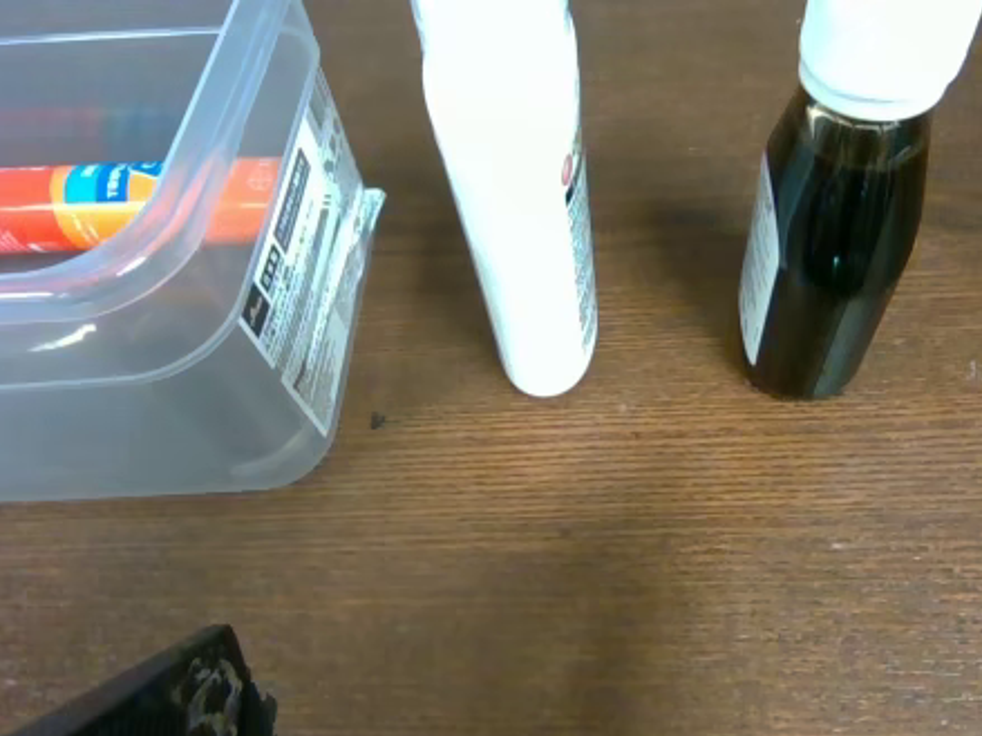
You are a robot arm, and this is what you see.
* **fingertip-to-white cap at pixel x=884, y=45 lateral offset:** Right by 5.1 centimeters.
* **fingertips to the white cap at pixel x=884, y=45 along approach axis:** 6.9 centimeters.
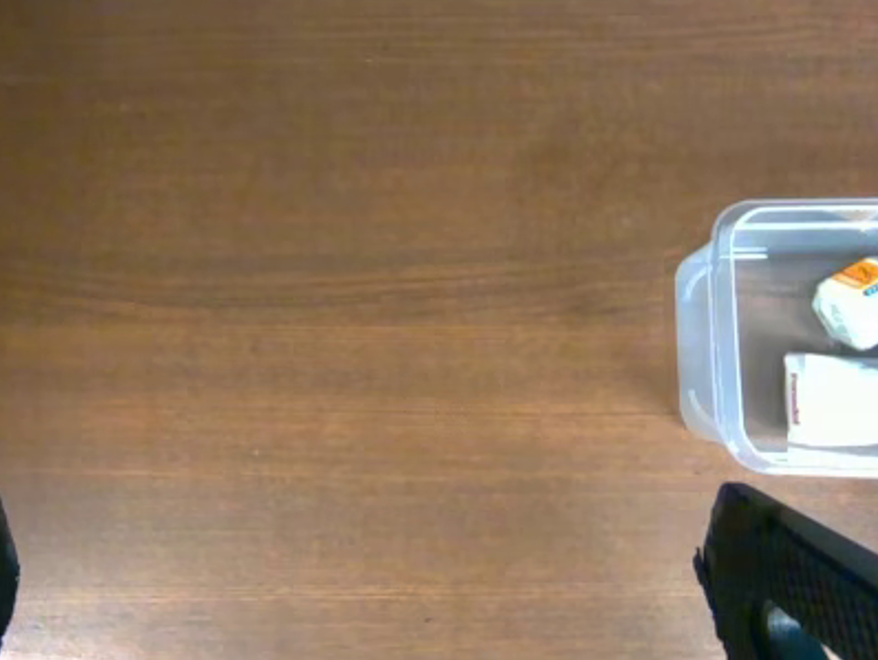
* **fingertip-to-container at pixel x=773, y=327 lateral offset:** Right by 24.9 centimeters.
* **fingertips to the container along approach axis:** 30.9 centimeters.
